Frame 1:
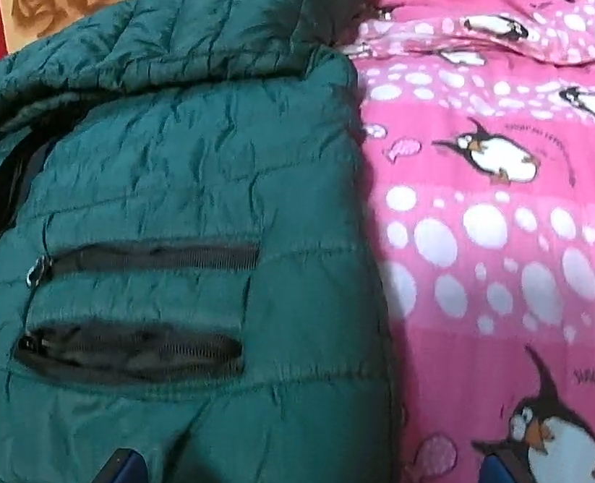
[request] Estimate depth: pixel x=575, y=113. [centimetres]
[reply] 22.9 centimeters.
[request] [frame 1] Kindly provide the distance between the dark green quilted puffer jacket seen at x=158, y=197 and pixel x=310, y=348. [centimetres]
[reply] 10.9 centimeters.
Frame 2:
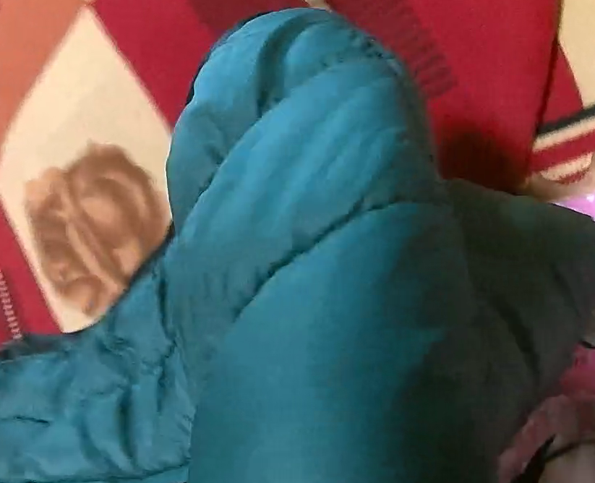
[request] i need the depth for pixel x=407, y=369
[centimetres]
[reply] 6.6 centimeters.
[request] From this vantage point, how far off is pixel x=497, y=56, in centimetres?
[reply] 19.6 centimeters.
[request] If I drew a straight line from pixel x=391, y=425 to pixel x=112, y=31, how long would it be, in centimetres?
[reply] 32.4 centimeters.
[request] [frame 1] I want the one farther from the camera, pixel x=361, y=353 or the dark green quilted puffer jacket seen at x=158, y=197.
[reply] The dark green quilted puffer jacket seen at x=158, y=197.
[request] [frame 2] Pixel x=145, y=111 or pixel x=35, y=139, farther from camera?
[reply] Pixel x=35, y=139.
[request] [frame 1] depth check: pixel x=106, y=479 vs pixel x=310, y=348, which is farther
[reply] Pixel x=310, y=348.
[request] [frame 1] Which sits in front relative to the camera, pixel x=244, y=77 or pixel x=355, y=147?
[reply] Pixel x=355, y=147.
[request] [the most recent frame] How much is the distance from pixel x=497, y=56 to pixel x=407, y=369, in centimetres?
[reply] 19.3 centimeters.
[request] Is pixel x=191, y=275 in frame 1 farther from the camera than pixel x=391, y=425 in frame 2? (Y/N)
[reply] Y.
